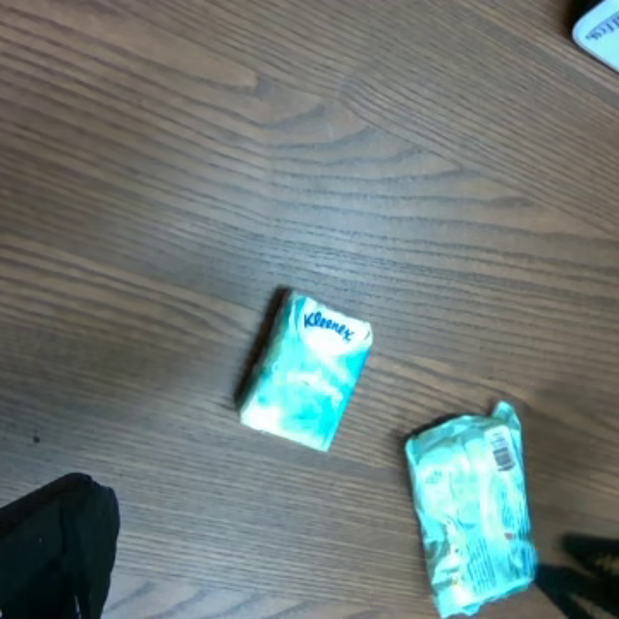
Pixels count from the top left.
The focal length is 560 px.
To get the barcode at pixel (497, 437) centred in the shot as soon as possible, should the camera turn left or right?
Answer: Right.
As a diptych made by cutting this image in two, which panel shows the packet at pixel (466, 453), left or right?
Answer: Right.
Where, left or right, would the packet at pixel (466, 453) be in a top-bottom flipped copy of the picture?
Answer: Right.
